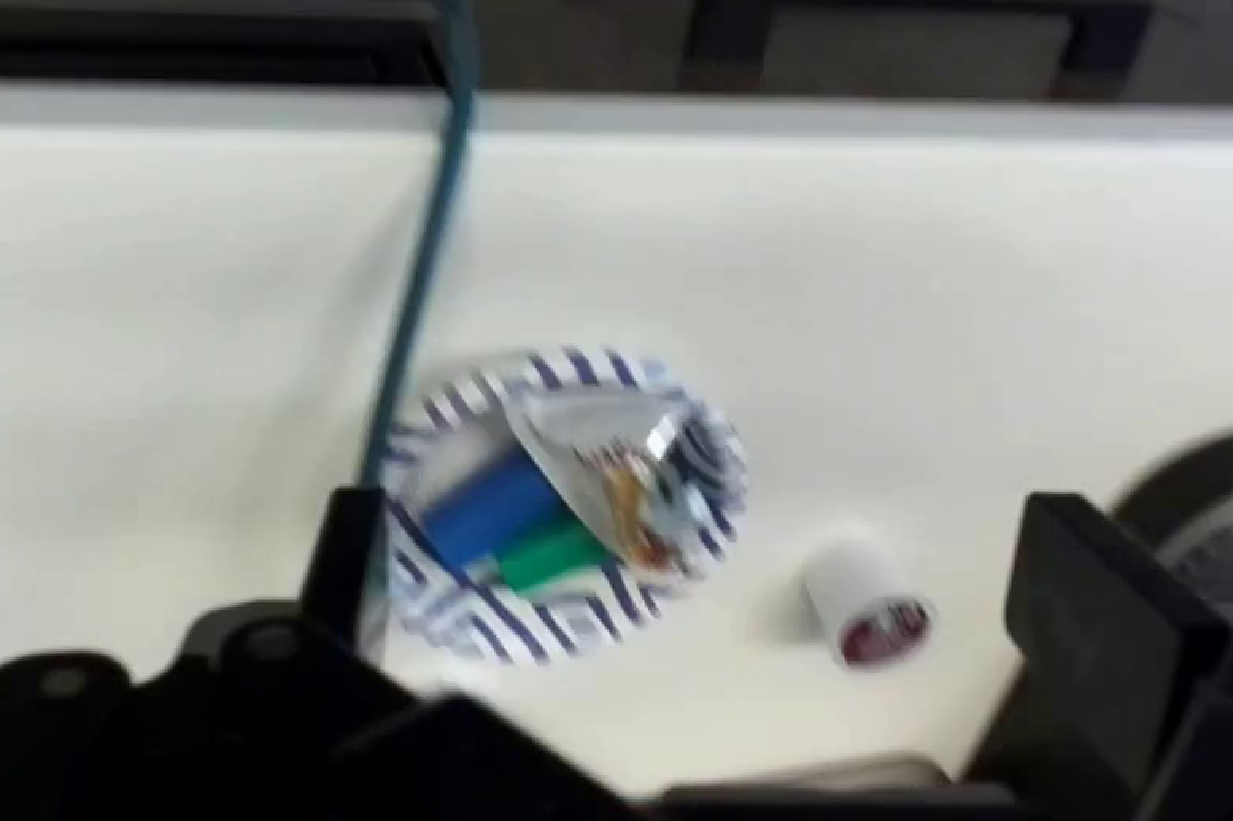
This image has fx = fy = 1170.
How long is the coffee pod physically? Answer in metres. Leave out the unit.
0.058
Determine the physical width of the coffee pod. Answer in metres. Leave out the unit.
0.039
Say the depth of the coffee pod. Answer in metres. Leave out the unit.
0.488
How far away does the patterned bowl sit from the point where this was shot? Answer in metres. Leave out the unit.
0.480
How distant is the coffee pod near column 861, row 602 from the patterned bowl near column 563, row 620? Answer in metres. Leave out the unit.
0.126
